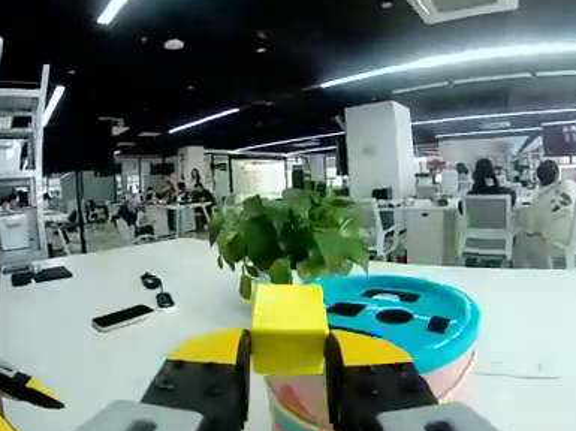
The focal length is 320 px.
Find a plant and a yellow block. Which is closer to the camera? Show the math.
Plant: at (302, 232), depth ~ 64.3 cm
Yellow block: at (289, 319), depth ~ 11.1 cm
Compare the depths: 11.1 < 64.3
Answer: yellow block
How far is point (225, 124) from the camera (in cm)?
565.3
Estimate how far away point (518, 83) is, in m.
3.91
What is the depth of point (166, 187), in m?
5.88
